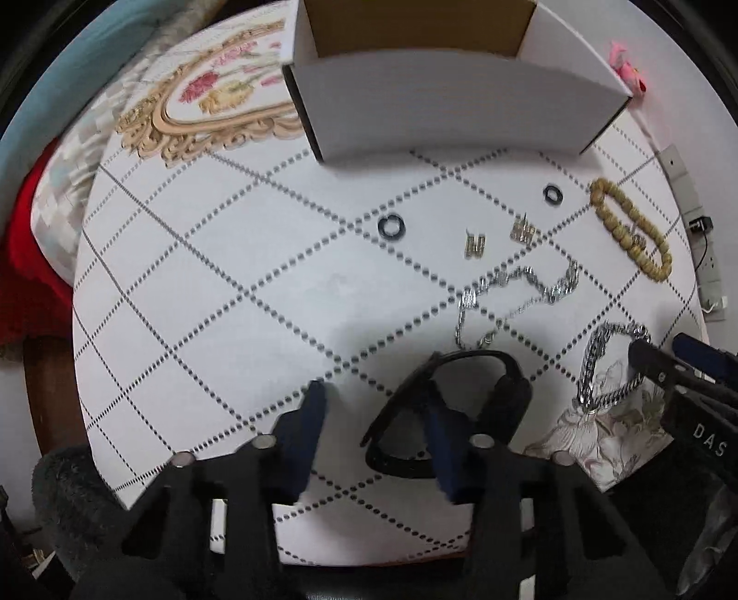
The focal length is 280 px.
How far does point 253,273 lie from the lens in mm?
136

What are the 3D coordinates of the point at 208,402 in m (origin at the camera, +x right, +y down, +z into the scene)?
(-0.088, 0.048, 0.130)

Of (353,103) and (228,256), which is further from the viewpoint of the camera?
(228,256)

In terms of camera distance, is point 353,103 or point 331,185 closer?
point 353,103

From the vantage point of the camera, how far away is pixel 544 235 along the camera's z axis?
0.428ft

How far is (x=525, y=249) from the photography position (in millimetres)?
130

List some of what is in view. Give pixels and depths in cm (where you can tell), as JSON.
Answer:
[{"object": "open white box", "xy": [443, 97], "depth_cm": 9.6}, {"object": "black band", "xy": [461, 406]}, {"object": "white patterned table", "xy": [230, 286], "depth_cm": 13.6}, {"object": "blue quilt", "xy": [69, 83]}, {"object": "thin silver chain", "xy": [516, 295]}]

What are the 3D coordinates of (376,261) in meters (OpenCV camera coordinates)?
(0.003, -0.025, 0.133)

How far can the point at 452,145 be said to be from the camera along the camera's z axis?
135mm

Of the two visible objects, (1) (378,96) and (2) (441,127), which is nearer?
(1) (378,96)

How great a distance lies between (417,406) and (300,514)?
0.290 feet

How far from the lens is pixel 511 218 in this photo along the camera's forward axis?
13.2cm

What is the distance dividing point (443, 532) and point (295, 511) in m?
0.08

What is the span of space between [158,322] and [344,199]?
0.431ft

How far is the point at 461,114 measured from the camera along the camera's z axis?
108 millimetres

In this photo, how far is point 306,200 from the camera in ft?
0.45

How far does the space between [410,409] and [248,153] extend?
174 millimetres

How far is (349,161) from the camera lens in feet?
0.46
